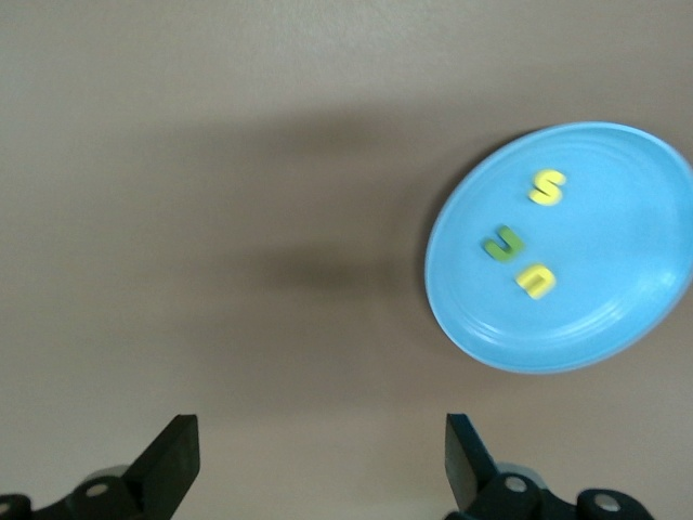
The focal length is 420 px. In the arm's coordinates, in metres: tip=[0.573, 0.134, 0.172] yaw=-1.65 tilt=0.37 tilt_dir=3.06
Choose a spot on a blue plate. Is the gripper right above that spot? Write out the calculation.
Blue plate: at (606, 326)
Going straight down, the gripper lands at: (334, 246)
Offset right in the picture ~ 0.217 m
Offset up in the picture ~ -0.070 m
Picture right, in the arm's axes = (cos(yaw), sin(yaw)) = (cos(-1.65), sin(-1.65)) = (-0.079, -0.997)
Picture up, in the arm's axes = (-sin(yaw), cos(yaw)) = (0.997, -0.079)
Move = offset right * picture right + offset up * picture up = 0.217 * (-0.079, -0.997) + (-0.070) * (0.997, -0.079) = (-0.087, -0.211) m
Target = tip + move = (0.573, 0.134) + (-0.087, -0.211) = (0.486, -0.077) m
Distance to move = sqrt((-0.087)**2 + (-0.211)**2) = 0.228 m
Lined up (within 0.02 m)? 0.228 >= 0.02, so no
